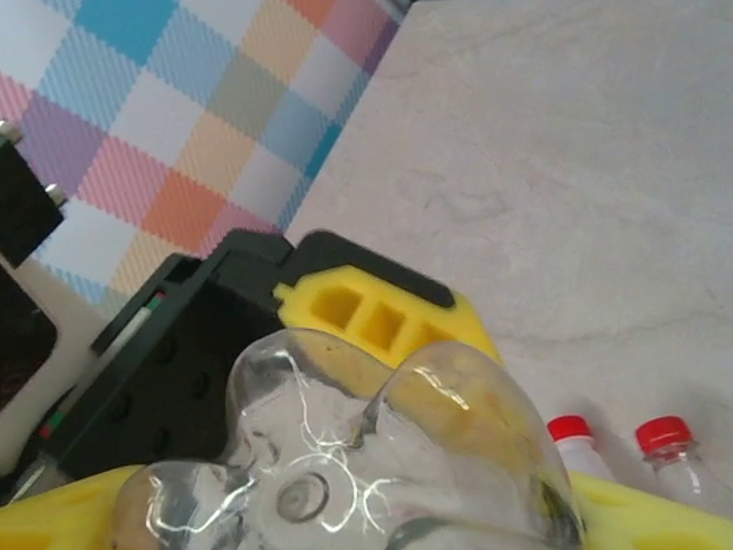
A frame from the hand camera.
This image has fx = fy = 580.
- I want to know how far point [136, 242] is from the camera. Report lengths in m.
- ~0.729 metres
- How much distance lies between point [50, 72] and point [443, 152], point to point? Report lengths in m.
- ~0.440 metres
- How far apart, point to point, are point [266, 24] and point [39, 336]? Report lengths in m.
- ~0.722 metres
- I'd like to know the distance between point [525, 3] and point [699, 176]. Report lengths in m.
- ~0.307 metres
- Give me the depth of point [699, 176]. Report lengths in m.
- ~0.440 metres
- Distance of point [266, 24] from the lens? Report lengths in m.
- ~0.743 metres
